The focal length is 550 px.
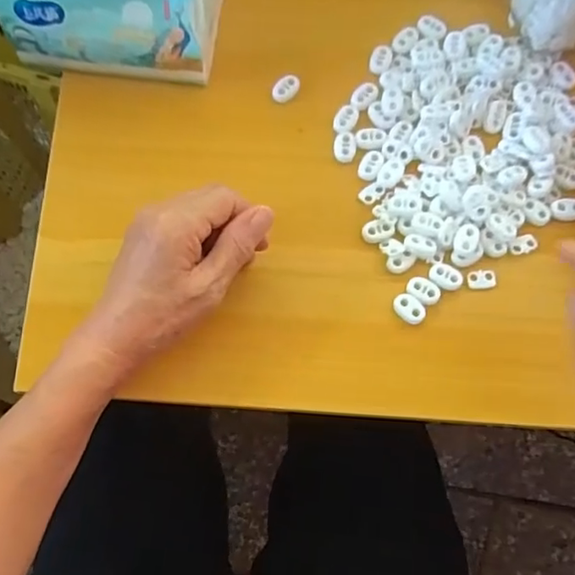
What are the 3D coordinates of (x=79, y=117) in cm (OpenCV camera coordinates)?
(-15.3, -12.0, 41.5)

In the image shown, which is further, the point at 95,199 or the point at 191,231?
the point at 95,199

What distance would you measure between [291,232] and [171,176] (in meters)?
0.10

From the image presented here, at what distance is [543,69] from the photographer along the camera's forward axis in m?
0.45

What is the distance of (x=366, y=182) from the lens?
413mm

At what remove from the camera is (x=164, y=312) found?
1.037 feet

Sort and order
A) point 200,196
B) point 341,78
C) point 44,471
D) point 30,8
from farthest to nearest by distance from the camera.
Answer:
point 341,78 > point 30,8 > point 200,196 > point 44,471

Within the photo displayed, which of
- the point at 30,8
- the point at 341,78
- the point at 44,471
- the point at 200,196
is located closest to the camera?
the point at 44,471

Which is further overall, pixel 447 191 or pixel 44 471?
pixel 447 191

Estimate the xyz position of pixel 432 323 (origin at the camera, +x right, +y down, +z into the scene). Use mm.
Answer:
(95, 27, 381)

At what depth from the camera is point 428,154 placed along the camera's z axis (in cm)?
41.6

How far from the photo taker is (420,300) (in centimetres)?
38.3

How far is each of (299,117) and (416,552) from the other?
366 millimetres

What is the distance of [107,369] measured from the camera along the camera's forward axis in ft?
1.03

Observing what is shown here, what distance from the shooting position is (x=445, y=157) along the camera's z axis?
1.371 ft

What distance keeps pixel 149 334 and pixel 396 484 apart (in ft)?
0.94

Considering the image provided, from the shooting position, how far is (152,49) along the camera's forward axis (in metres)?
0.41

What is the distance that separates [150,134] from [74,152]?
0.186 ft

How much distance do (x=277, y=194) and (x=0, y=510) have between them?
0.898 ft

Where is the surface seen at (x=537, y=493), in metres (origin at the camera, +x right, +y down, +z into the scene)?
(0.379, 0.319, 0.845)

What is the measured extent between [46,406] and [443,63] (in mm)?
363

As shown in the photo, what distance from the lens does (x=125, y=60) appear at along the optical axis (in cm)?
41.4

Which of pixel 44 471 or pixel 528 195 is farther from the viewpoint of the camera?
pixel 528 195
